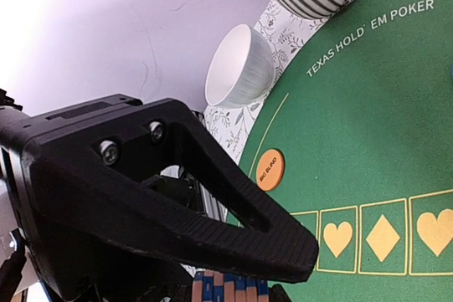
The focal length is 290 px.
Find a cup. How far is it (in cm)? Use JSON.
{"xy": [254, 74], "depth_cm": 33.1}
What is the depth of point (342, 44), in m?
0.269
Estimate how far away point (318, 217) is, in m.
0.249
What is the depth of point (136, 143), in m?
0.086
